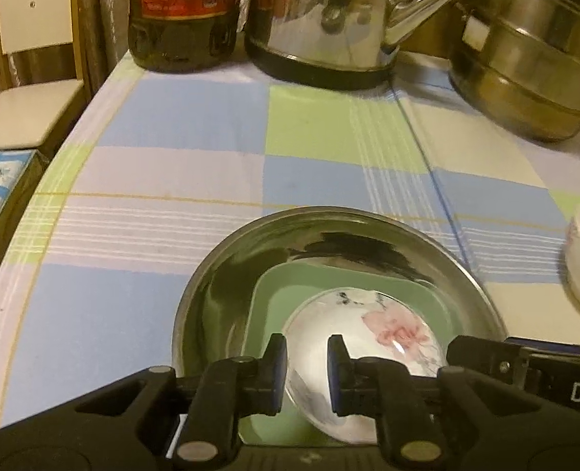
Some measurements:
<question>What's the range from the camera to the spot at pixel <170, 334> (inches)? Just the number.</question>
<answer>9.3</answer>
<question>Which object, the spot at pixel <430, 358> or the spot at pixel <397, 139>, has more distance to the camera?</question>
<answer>spot at pixel <397, 139></answer>
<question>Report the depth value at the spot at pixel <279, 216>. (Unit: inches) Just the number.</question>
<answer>10.6</answer>
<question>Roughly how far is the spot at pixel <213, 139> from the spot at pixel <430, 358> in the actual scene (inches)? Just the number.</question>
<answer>11.3</answer>
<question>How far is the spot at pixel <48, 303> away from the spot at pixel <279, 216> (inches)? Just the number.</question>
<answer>7.2</answer>
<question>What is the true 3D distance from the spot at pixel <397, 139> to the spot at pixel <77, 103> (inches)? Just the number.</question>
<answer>43.8</answer>
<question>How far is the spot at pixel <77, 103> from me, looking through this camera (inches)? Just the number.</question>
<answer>42.4</answer>
